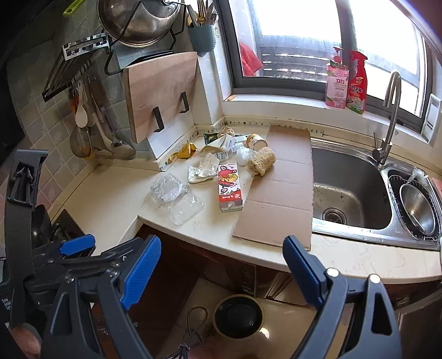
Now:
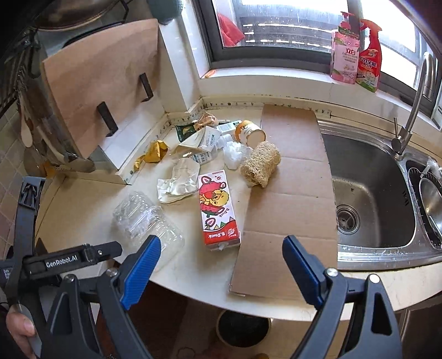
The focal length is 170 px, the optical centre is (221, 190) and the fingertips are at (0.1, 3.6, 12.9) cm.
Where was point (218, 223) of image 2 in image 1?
[229, 191]
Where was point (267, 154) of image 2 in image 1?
[266, 154]
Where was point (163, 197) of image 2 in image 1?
[191, 178]
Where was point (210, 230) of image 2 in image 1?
[223, 194]
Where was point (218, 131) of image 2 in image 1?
[234, 139]
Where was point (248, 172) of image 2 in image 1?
[252, 163]
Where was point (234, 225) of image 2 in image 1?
[239, 192]
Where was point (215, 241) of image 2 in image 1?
[226, 200]
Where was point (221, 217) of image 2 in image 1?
[231, 188]
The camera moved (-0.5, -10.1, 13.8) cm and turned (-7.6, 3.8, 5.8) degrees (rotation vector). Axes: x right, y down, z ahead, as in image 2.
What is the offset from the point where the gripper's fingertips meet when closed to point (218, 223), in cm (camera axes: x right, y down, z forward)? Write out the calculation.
In image 1: (229, 191)
Lens distortion: small
Without the rotation = (229, 191) rotated by (7.6, -3.8, -5.8) degrees = (217, 168)
Parallax in y = 168 - 223 = -55 px
Pixels from centre = 168 - 190 = -22 px
Depth = (focal length × move down - pixels from centre × move ahead) / parallax = (170 × (-10.1) - (-22) × 13.8) / (-55) = (-1717 - (-303.6)) / (-55) = -1413.4 / (-55) = 25.7 cm
Right of the camera = (x - centre x) × depth / focal length = (218 - 221) × 25.7 / 170 = -0.5 cm
Down from the camera = (y - centre y) × depth / focal length = (223 - 190) × 25.7 / 170 = 5.0 cm
From the fingertips = (right, down, depth) - fingertips = (-0.5, 5.0, 25.7) - (0.1, 3.6, 12.9) = (-0.6, 1.4, 12.8) cm
Between the fingers? no
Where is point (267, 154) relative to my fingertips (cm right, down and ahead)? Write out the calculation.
In image 1: (266, 154)
Lens distortion: small
Without the rotation = (266, 154) rotated by (7.6, -3.8, -5.8) degrees = (251, 126)
Parallax in y = 126 - 154 = -28 px
Pixels from centre = 126 - 190 = -64 px
Depth = (focal length × move down - pixels from centre × move ahead) / parallax = (170 × (-10.1) - (-64) × 13.8) / (-28) = (-1717 - (-883.2)) / (-28) = -833.8 / (-28) = 29.8 cm
Right of the camera ≈ 8.5 cm
Down from the camera ≈ -6.6 cm
From the fingertips = (right, down, depth) - fingertips = (8.5, -6.6, 29.8) - (0.1, 3.6, 12.9) = (8.4, -10.2, 16.9) cm
Between the fingers? no
